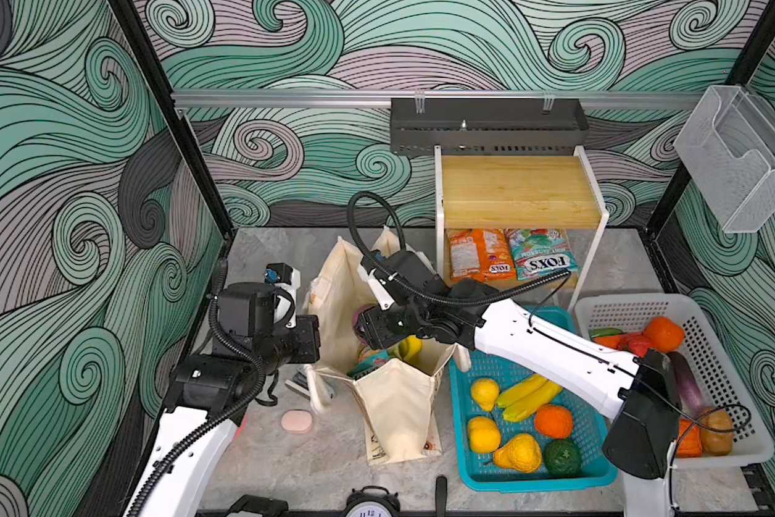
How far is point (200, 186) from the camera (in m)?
1.13
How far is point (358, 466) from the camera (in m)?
0.84
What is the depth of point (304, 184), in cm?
116.6
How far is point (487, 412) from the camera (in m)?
0.90
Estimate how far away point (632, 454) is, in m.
0.49
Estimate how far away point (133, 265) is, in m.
0.88
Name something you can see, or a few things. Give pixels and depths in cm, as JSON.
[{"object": "black handled screwdriver", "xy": [440, 491], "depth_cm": 79.9}, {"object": "yellow pear front", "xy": [522, 453], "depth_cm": 79.4}, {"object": "white grey stapler", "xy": [298, 382], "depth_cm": 92.4}, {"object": "yellow orange bottom", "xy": [484, 436], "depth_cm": 82.0}, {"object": "green avocado", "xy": [561, 459], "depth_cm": 79.0}, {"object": "pink round sponge", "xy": [291, 421], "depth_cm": 87.5}]
